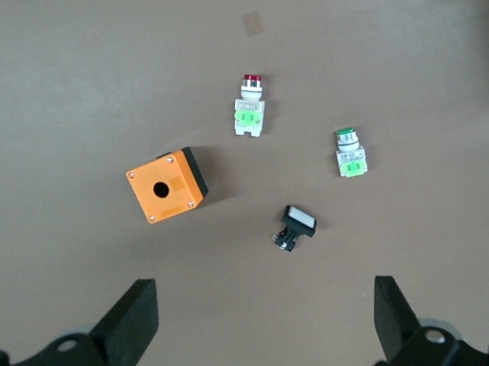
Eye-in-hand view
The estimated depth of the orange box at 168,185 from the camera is 47.5 cm.
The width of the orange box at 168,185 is 8.6 cm.
